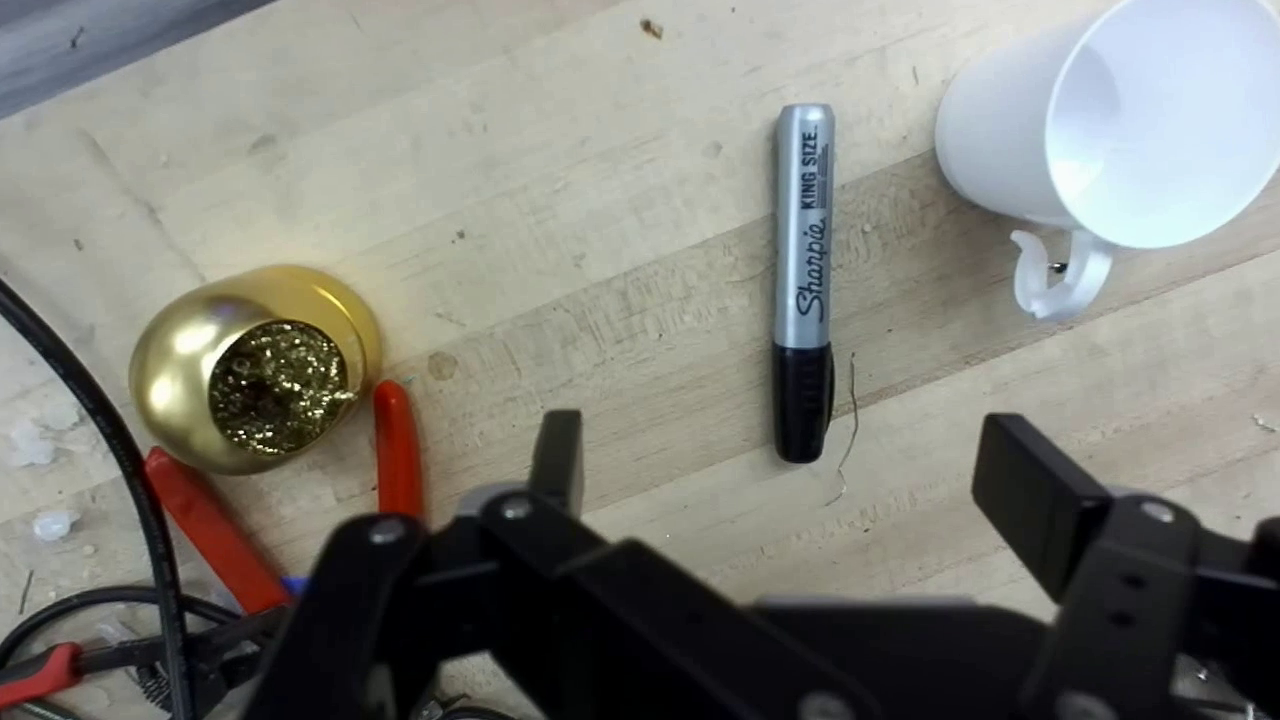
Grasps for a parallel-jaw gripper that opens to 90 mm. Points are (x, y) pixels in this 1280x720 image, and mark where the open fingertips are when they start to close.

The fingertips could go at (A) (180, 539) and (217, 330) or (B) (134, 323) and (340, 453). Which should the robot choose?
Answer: B

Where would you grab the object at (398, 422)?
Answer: [[259, 265], [297, 474]]

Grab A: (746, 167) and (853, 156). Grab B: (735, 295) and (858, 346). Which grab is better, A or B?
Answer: B

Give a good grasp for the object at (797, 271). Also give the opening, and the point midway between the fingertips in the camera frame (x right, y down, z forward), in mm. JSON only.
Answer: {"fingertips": [[745, 291], [847, 287]], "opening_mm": 41, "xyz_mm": [61, -29, 295]}

